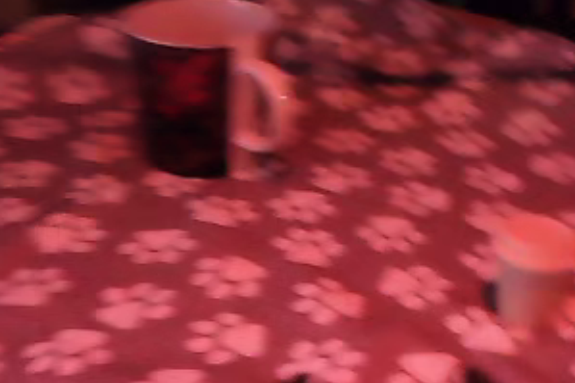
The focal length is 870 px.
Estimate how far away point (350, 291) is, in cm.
38.6
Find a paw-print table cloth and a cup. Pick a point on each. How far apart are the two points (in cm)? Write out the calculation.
Paw-print table cloth: pixel (2, 324), depth ≈ 35.8 cm
Cup: pixel (541, 251), depth ≈ 34.7 cm
Difference in the image plane ≈ 22.1 cm
Depth difference = 35.8 - 34.7 = 1.1 cm
Total distance = sqrt(difference in the image plane^2 + depth difference^2) = sqrt(22.1^2 + 1.1^2) = 22.1 cm
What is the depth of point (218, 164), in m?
0.471
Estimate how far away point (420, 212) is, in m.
0.448
